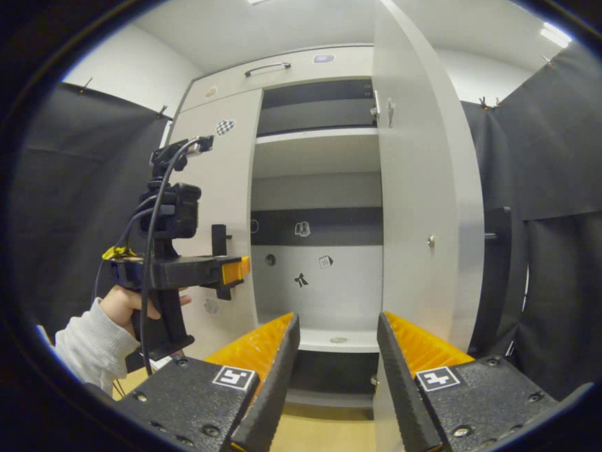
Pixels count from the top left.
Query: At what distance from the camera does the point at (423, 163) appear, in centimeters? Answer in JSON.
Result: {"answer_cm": 12}
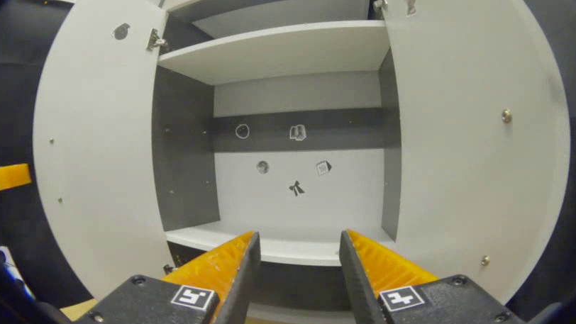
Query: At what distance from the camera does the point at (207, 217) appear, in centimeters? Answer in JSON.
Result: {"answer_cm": 66}
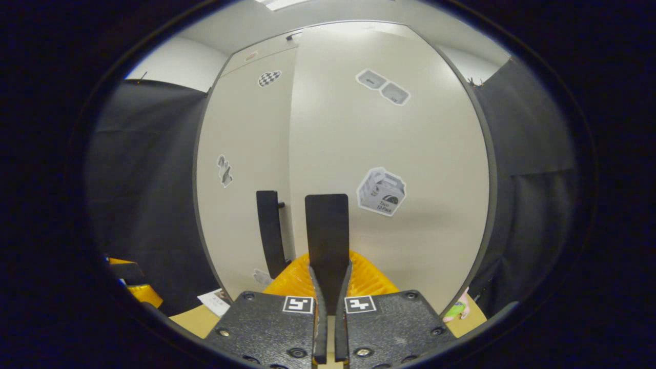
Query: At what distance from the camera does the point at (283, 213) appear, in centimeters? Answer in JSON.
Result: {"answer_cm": 18}
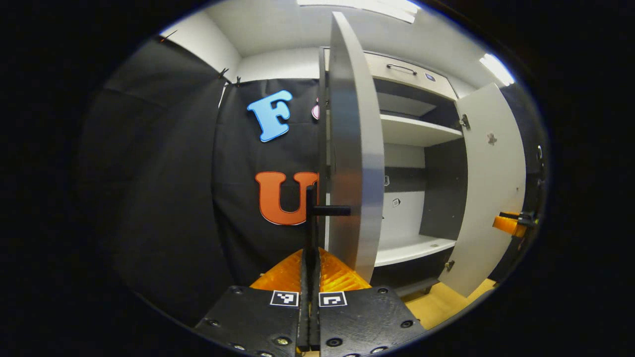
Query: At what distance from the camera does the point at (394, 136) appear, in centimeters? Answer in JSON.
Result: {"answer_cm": 49}
